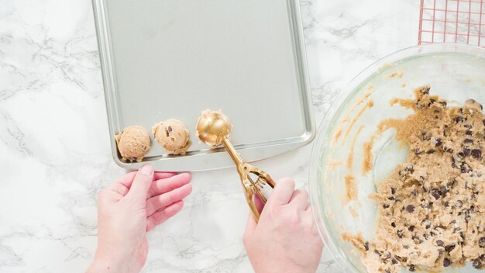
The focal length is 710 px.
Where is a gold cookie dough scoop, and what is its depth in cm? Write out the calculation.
Pixel: (247, 172)
Opposite edges: (203, 111), (266, 202)
Apparent size = √((266 − 203)² + (202 − 111)²) = 111 px
Real size ≈ 13.0 cm
Distance from the camera = focal length × real size / apparent size = 710 × 13.0 / 111 = 83.2 cm
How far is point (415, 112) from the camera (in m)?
0.796
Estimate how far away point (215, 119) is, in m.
0.839
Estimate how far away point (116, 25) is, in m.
0.858
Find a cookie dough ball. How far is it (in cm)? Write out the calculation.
Pixel: (172, 136)
Opposite edges: (156, 124), (187, 149)
Apparent size = √((187 − 156)² + (149 − 124)²) = 40 px
Real size ≈ 4.7 cm
Distance from the camera = focal length × real size / apparent size = 710 × 4.7 / 40 = 83.4 cm
